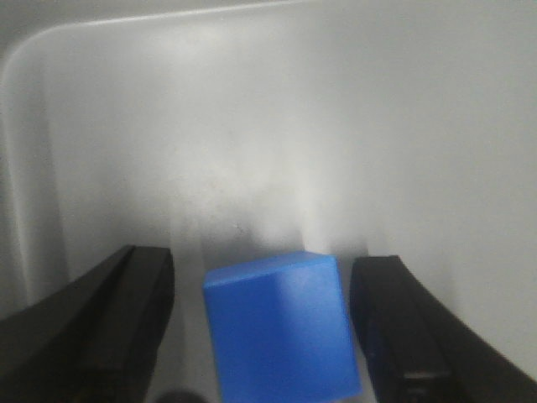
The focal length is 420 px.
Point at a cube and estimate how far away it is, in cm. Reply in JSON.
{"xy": [280, 327], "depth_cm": 10.6}
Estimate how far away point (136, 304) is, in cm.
8.9
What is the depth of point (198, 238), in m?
0.133
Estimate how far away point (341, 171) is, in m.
0.138
